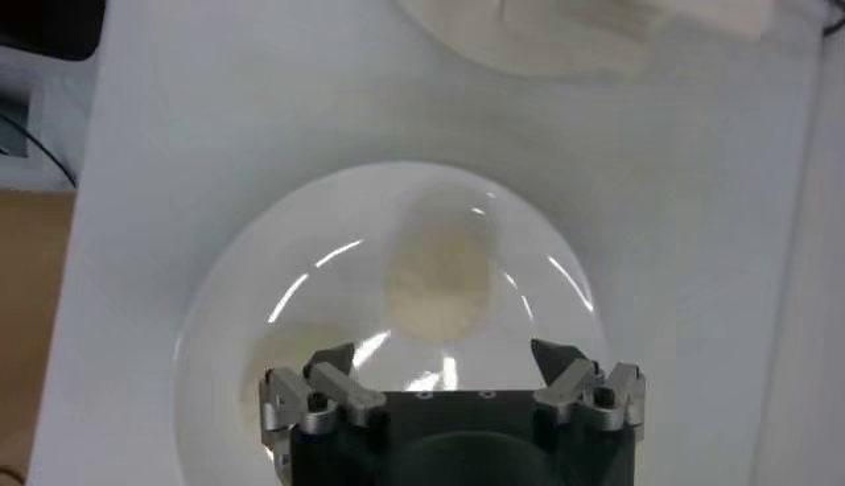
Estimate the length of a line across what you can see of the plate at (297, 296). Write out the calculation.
Real size ≈ 27.9 cm
Edges: (176, 375), (560, 237)
Apparent size = sqrt((560 - 176)^2 + (375 - 237)^2) = 408 px
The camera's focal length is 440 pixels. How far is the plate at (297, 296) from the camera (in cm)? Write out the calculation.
Depth = focal length * real size / apparent size = 440 * 27.9 / 408 = 30.1 cm
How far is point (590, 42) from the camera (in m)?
0.355
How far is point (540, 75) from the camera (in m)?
0.346
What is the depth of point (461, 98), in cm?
33.2
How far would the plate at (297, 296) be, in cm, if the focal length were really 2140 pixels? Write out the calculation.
Depth = focal length * real size / apparent size = 2140 * 27.9 / 408 = 146.3 cm
